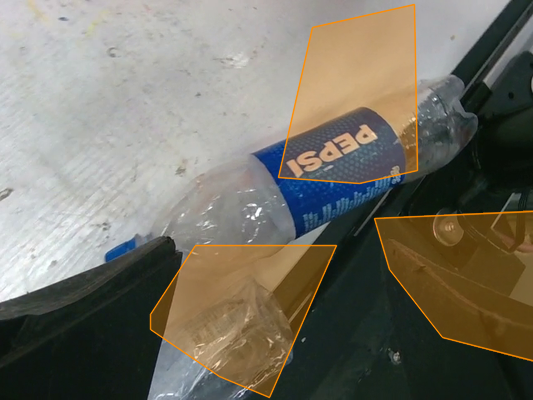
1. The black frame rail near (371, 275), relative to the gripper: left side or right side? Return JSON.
{"result": "right"}
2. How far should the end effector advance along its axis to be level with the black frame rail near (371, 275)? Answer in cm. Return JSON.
{"result_cm": 4.7}
